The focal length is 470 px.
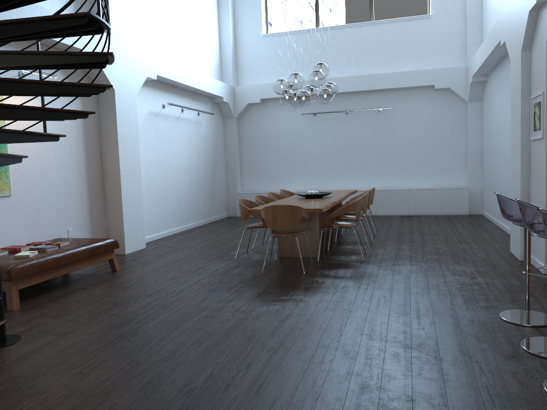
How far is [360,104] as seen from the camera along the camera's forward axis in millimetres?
11599

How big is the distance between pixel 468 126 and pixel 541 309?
296 inches

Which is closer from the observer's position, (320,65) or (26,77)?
(26,77)

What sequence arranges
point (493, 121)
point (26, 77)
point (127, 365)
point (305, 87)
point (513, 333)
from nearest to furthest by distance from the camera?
point (127, 365) < point (513, 333) < point (26, 77) < point (305, 87) < point (493, 121)

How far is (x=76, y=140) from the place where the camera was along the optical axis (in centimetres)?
680

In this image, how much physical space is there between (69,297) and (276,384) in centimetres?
308

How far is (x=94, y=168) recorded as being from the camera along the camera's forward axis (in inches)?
283

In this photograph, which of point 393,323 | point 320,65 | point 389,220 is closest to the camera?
point 393,323

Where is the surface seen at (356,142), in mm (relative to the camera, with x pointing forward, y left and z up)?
(11707, -2040, 1551)

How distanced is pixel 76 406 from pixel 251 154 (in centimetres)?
1014

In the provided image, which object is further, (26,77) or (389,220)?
(389,220)

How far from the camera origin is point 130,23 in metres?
7.64

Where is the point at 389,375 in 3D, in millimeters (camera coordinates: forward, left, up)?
(2879, -706, -1037)

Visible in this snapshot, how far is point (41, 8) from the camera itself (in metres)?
5.78

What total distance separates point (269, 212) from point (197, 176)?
17.5ft

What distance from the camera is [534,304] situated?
414cm

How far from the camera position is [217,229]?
10018mm

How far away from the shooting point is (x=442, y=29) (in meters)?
10.9

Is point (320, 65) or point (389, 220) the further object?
point (389, 220)

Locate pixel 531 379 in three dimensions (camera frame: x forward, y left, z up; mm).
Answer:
(2759, -1501, -1016)

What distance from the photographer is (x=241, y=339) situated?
11.7ft

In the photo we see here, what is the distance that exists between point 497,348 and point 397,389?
3.17 feet

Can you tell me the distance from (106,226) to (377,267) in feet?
14.0
